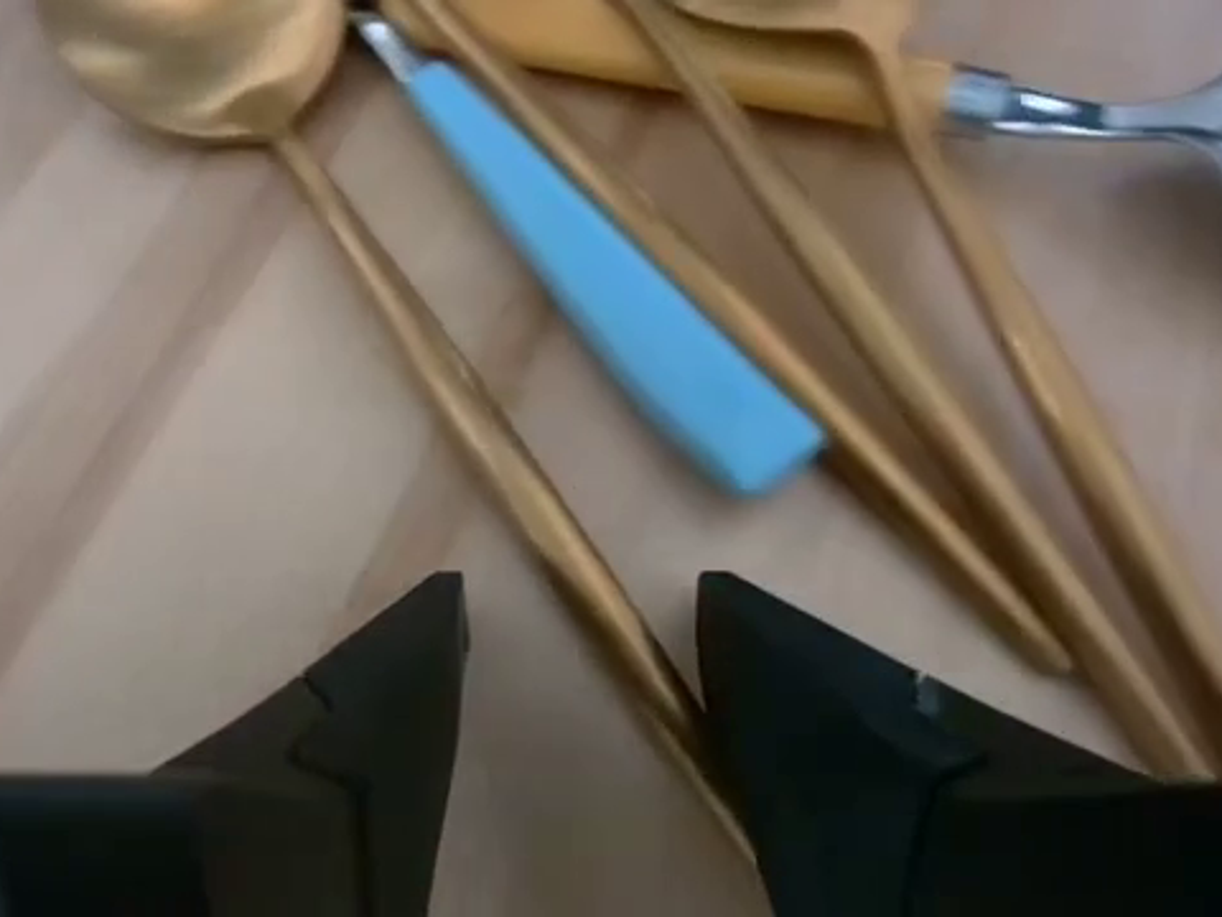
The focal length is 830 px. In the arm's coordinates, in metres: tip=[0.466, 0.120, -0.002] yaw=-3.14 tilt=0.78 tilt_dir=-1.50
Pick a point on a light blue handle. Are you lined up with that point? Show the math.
Light blue handle: pixel (691, 380)
Going straight down, the gripper lands at: (581, 602)
Error right in the picture ≈ 0.015 m
Error up in the picture ≈ 0.026 m
Picture right, in the arm's axes = (cos(yaw), sin(yaw)) = (cos(-3.14), sin(-3.14)) = (-1.000, -0.002)
Picture up, in the arm's axes = (-sin(yaw), cos(yaw)) = (0.002, -1.000)
Move = error right × picture right + error up × picture up = 0.015 × (-1.000, -0.002) + 0.026 × (0.002, -1.000) = (-0.015, -0.026) m
New position = tip + move = (0.466, 0.120) + (-0.015, -0.026) = (0.451, 0.094) m
Distance to move = √((-0.015)² + (-0.026)²) = 0.030 m
Lined up (within 0.02 m)? 0.030 ≥ 0.02, so no
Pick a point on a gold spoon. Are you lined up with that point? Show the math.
Gold spoon: pixel (212, 67)
Going straight down, the gripper lands at: (581, 602)
Error right in the picture ≈ -0.056 m
Error up in the picture ≈ 0.080 m
Picture right, in the arm's axes = (cos(yaw), sin(yaw)) = (cos(-3.14), sin(-3.14)) = (-1.000, -0.002)
Picture up, in the arm's axes = (-sin(yaw), cos(yaw)) = (0.002, -1.000)
Move = error right × picture right + error up × picture up = -0.056 × (-1.000, -0.002) + 0.080 × (0.002, -1.000) = (0.056, -0.080) m
New position = tip + move = (0.466, 0.120) + (0.056, -0.080) = (0.522, 0.040) m
Distance to move = √(0.056² + (-0.080)²) = 0.098 m
Lined up (within 0.02 m)? 0.098 ≥ 0.02, so no
